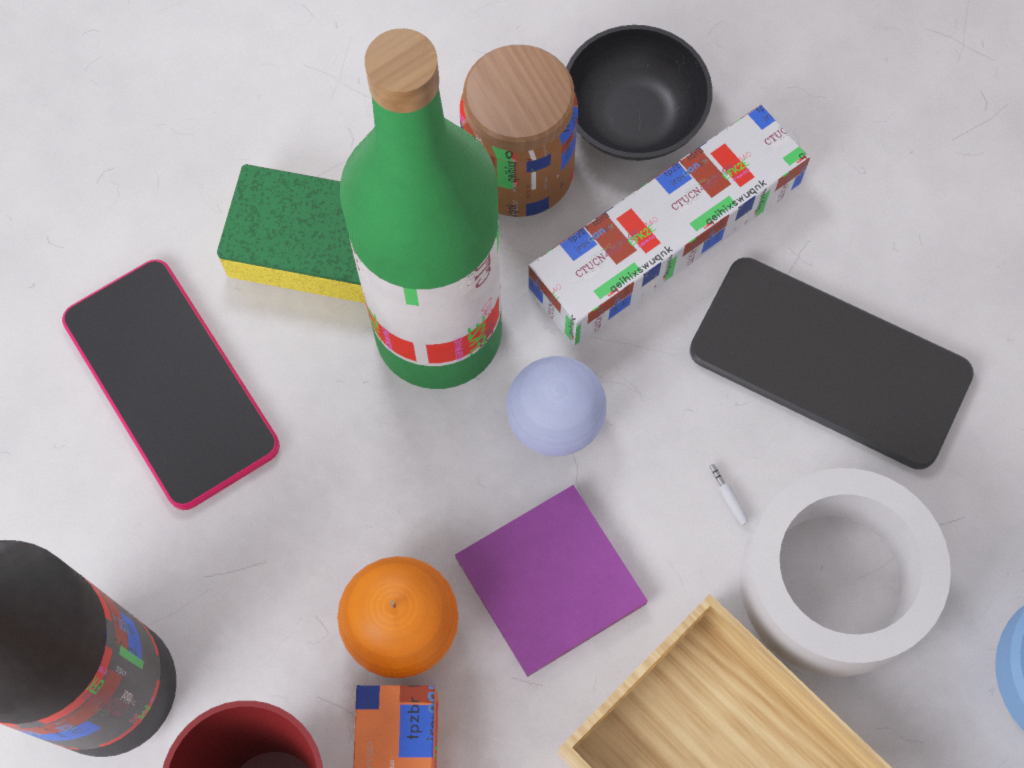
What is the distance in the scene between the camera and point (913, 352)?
890 mm

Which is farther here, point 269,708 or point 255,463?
point 255,463

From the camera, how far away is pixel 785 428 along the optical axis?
884 mm

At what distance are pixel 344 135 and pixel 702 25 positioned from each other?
0.787ft

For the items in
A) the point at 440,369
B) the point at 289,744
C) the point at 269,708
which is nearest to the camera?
the point at 269,708

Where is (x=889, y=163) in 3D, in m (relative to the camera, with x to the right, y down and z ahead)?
(0.234, -0.136, 0.941)

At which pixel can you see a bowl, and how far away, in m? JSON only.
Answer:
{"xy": [639, 92], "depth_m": 0.953}

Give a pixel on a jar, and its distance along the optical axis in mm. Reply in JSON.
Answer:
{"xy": [523, 125], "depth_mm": 841}

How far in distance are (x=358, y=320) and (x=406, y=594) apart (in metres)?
0.191

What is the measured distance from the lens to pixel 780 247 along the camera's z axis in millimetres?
922

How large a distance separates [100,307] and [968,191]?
1.742ft

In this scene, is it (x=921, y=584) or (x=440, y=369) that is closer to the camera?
(x=921, y=584)

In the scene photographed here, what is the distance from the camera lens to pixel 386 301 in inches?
30.73

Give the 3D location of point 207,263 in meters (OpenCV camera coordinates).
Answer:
(-0.184, -0.073, 0.921)

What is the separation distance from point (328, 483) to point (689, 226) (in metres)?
0.257

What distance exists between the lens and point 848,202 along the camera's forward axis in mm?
932

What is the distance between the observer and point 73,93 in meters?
0.960

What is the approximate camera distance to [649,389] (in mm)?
892

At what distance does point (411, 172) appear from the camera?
0.679 meters
